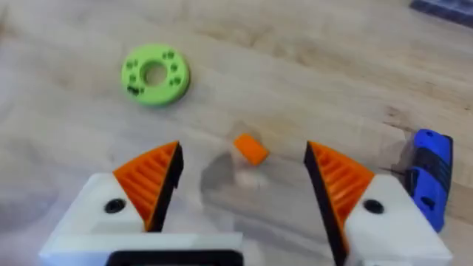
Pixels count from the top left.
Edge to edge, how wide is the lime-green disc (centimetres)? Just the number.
9.0
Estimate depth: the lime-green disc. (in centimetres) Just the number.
35.7
